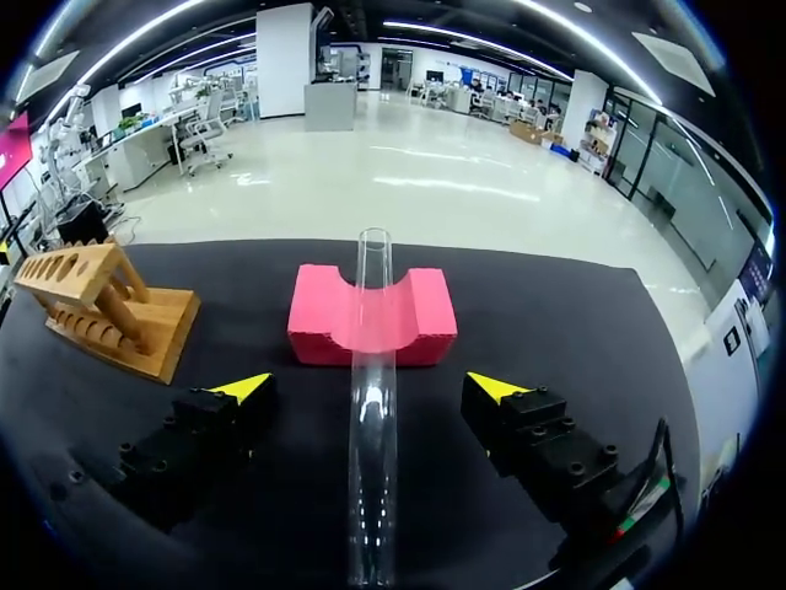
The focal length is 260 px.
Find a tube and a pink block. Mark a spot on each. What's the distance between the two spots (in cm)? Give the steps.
Tube: at (372, 408), depth: about 10.2 cm
Pink block: at (415, 326), depth: about 12.1 cm
Gap in the image plane: about 3.9 cm
Depth gap = 12.1 - 10.2 = 1.9 cm
Straight-line distance = sqrt(gap in the image plane^2 + depth gap^2) = sqrt(3.9^2 + 1.9^2) = 4.3 cm
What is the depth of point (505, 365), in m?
0.147
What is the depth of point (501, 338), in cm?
16.1
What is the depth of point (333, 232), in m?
1.565
